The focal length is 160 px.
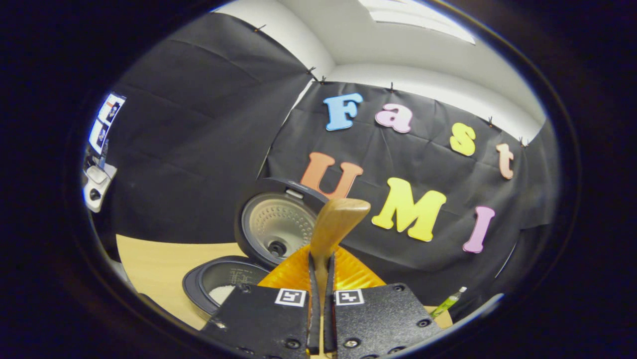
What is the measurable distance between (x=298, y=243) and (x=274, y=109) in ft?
2.983

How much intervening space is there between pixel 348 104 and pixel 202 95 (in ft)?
2.922

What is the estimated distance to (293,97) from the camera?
0.944 metres

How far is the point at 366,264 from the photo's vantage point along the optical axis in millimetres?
685

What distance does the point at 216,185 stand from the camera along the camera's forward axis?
770 mm

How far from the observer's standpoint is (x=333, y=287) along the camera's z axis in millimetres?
67

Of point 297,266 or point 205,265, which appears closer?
point 297,266

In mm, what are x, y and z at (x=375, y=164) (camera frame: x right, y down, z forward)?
(317, -115, 839)

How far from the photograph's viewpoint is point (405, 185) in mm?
758

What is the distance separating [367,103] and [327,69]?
1.052m

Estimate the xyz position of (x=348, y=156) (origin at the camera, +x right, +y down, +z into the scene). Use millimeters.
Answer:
(172, -170, 893)

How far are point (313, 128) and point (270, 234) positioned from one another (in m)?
0.858

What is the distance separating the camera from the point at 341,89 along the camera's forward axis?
990mm

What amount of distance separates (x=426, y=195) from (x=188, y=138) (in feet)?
4.119

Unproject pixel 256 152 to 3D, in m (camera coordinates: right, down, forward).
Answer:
(-0.377, -0.212, 0.905)

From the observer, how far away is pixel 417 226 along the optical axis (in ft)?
2.218

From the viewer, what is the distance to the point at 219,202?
80.7cm

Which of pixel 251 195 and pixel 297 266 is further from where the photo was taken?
pixel 251 195

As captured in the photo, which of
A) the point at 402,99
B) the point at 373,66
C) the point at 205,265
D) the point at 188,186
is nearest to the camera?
the point at 205,265

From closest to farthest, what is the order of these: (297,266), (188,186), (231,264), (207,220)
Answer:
1. (297,266)
2. (231,264)
3. (188,186)
4. (207,220)

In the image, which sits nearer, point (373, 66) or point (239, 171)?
point (239, 171)

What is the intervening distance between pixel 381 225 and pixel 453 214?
0.430 metres

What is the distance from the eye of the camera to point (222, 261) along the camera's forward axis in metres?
0.257
